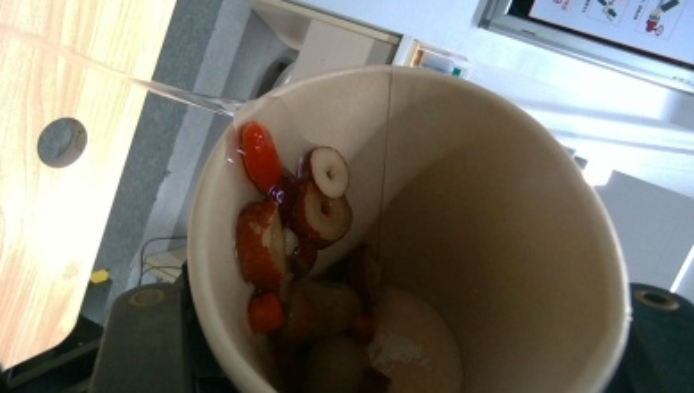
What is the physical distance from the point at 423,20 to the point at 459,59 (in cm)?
18.4

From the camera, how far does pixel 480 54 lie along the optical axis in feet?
4.337

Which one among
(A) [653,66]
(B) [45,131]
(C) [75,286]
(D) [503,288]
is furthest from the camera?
(A) [653,66]

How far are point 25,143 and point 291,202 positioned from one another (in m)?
0.352

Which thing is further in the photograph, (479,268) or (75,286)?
(75,286)

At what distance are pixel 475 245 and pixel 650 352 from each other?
5.4 centimetres

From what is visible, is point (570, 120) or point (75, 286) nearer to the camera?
point (75, 286)

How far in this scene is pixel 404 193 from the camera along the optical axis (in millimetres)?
123

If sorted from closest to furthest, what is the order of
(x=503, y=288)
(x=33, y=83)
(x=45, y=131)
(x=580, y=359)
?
(x=580, y=359) → (x=503, y=288) → (x=33, y=83) → (x=45, y=131)

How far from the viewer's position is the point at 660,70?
1.230m

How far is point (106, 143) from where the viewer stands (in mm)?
407

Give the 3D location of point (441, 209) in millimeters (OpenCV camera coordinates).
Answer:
(29, 4, 118)

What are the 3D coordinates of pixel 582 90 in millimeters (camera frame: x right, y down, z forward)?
(778, -350, 1280)

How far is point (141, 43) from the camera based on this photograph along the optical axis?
400 mm

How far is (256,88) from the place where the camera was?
6.182ft

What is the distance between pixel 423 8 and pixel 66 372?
147.9 cm

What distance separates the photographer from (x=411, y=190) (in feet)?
0.397

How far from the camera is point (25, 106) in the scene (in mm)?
314

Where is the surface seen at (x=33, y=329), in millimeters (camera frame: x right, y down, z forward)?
(-337, 143, 409)

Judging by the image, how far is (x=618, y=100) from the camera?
1.266 meters

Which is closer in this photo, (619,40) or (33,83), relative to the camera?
(33,83)

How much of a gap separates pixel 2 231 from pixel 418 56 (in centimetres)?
132.8

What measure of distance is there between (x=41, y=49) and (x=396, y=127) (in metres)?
0.346
